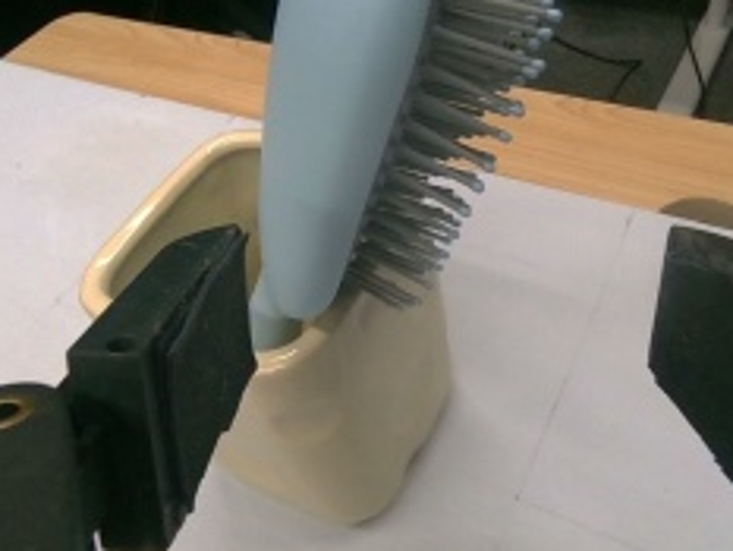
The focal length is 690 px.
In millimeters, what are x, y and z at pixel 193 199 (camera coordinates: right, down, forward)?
(-56, -25, 223)

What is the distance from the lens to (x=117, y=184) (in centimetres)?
39.9

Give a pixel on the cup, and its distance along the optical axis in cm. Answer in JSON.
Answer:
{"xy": [341, 426], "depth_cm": 18.9}

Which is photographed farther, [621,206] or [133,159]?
[133,159]

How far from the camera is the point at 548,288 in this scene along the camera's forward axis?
0.295 meters

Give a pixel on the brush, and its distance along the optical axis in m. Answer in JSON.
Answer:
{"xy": [363, 102], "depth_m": 0.105}

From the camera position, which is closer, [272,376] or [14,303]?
[272,376]

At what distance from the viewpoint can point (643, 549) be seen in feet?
0.727

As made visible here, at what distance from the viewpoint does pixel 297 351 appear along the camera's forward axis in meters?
0.165

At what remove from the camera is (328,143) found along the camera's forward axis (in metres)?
0.114

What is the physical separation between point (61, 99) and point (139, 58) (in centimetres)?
8.1

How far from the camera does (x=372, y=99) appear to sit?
0.343 feet

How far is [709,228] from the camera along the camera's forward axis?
0.297 m

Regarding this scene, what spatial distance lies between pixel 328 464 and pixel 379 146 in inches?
4.54

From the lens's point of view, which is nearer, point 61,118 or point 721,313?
point 721,313

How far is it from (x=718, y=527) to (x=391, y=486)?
10.9 centimetres

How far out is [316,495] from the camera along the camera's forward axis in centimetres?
21.7

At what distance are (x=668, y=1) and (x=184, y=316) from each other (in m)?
1.808

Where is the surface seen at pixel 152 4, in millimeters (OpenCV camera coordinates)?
(-471, -599, 1515)
